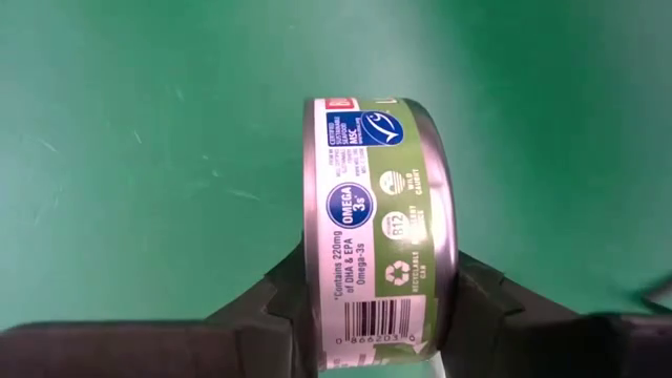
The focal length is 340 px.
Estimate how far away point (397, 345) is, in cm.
8.1
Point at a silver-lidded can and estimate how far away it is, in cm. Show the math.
Location: (379, 210)
Edge pixels: (304, 235), (454, 225)
Apparent size = √((454 − 304)² + (235 − 225)²) = 150 px
Real size ≈ 3.5 cm
Distance from the camera = focal length × real size ÷ apparent size = 340 × 3.5 ÷ 150 = 7.9 cm
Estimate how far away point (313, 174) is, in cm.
8.1
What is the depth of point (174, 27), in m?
0.197
